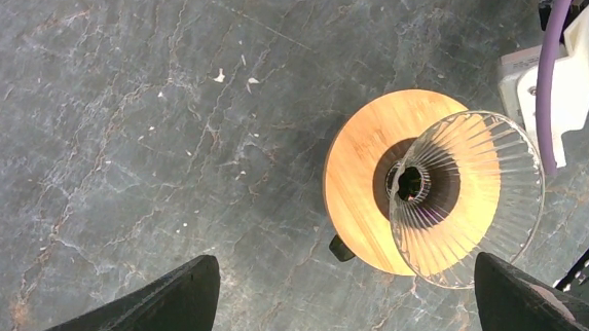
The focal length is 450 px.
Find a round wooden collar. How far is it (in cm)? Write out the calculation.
Location: (377, 134)
Edges: (357, 255), (410, 89)
Span in the image = sqrt((410 - 357)**2 + (255 - 89)**2) = 174 px
True span ~ 10.8 cm
Distance = focal length * true span / span in the image = 450 * 10.8 / 174 = 27.9 cm
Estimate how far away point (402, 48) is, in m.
0.37
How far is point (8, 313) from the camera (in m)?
0.33
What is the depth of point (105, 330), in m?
0.08
